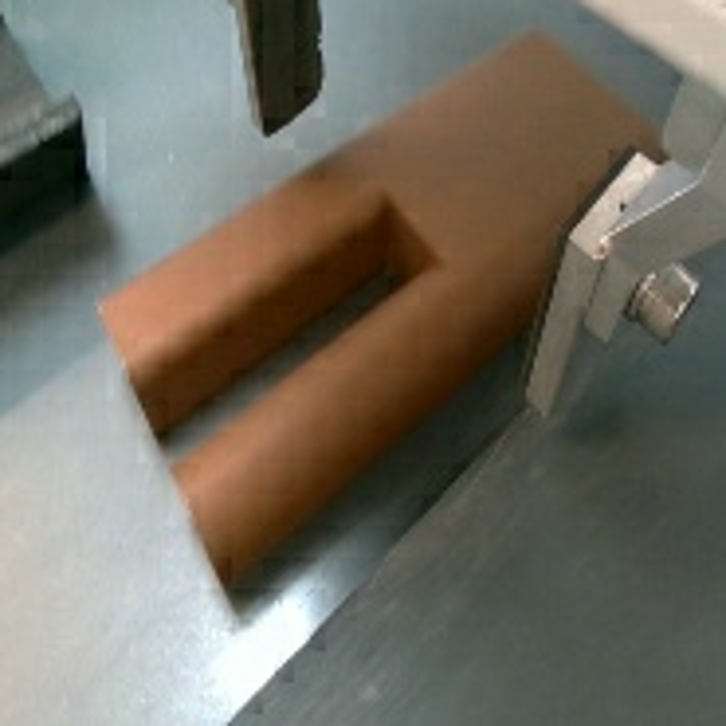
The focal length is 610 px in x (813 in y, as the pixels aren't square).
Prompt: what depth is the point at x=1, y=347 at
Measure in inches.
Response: 7 in

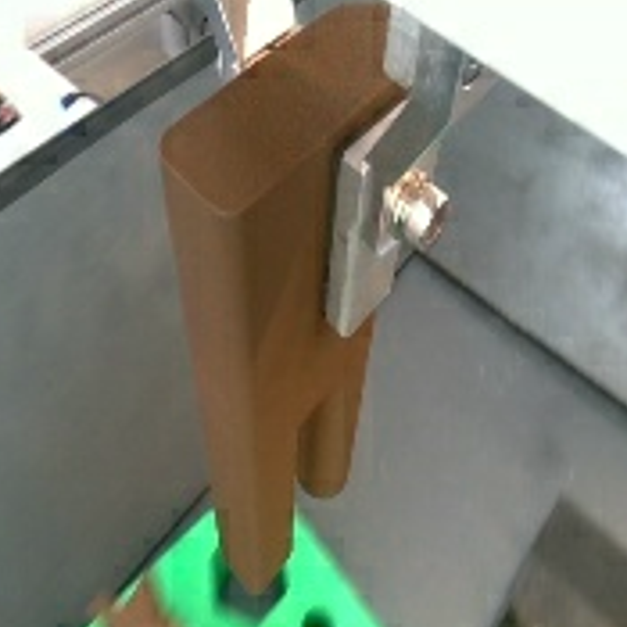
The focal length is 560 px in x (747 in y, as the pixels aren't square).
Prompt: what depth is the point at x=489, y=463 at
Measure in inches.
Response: 18 in

